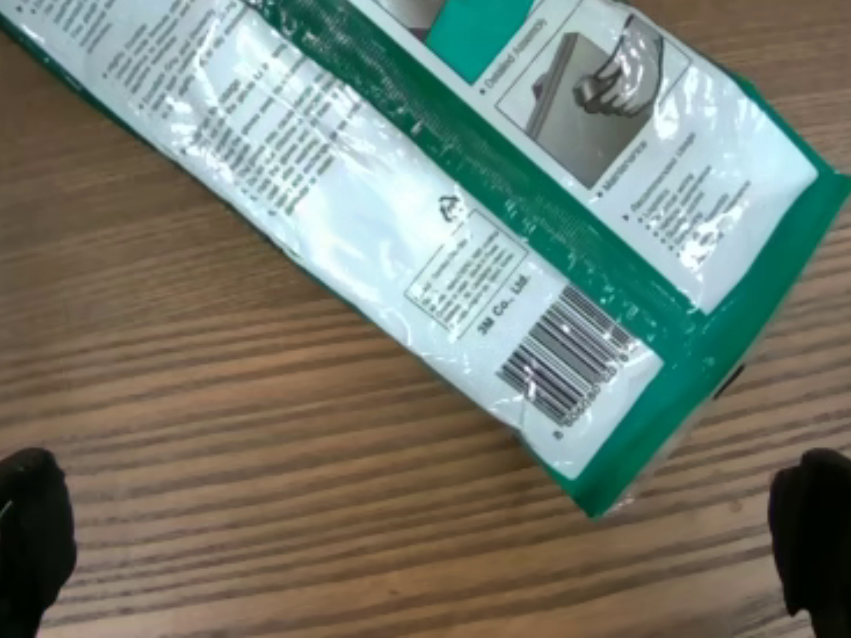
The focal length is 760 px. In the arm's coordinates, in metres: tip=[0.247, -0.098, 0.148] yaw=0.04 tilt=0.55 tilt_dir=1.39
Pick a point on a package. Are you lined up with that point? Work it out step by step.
Package: pixel (548, 193)
Spot straight below the gripper: (367, 357)
Gap right in the picture ≈ 0.051 m
Gap up in the picture ≈ 0.052 m
Picture right, in the arm's axes = (cos(yaw), sin(yaw)) = (cos(0.04), sin(0.04)) = (0.999, 0.040)
Picture up, in the arm's axes = (-sin(yaw), cos(yaw)) = (-0.040, 0.999)
Move = gap right × picture right + gap up × picture up = 0.051 × (0.999, 0.040) + 0.052 × (-0.040, 0.999) = (0.049, 0.054) m
Target = tip + move = (0.247, -0.098) + (0.049, 0.054) = (0.296, -0.044) m
Distance to move = √(0.049² + 0.054²) = 0.073 m
Lined up (within 0.02 m)? 0.073 ≥ 0.02, so no
